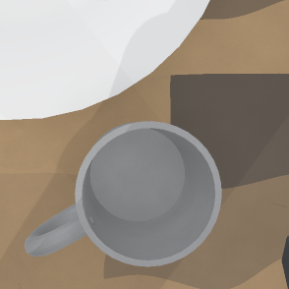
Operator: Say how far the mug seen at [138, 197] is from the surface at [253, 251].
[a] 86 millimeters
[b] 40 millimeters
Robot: a
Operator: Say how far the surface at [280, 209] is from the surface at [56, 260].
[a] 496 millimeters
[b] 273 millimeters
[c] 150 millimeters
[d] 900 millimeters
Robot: c
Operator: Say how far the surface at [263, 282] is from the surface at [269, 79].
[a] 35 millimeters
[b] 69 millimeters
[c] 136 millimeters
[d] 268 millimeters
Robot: c
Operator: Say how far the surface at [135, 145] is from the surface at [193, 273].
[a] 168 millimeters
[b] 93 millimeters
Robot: b
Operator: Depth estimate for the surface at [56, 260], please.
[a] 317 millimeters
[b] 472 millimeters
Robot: a
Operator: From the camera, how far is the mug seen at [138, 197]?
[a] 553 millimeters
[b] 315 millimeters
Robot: b
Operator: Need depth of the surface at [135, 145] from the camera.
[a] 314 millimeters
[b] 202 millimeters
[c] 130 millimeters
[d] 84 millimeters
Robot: a
